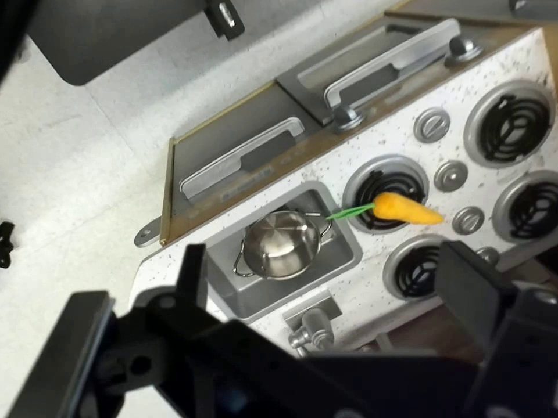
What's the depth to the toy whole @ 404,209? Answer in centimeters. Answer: 64 cm
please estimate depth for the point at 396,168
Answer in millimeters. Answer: 651 mm
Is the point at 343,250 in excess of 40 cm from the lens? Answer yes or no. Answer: yes
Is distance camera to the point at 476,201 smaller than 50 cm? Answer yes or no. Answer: no
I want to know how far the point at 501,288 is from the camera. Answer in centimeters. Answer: 12 cm
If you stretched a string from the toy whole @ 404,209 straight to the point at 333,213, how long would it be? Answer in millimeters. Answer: 103 mm
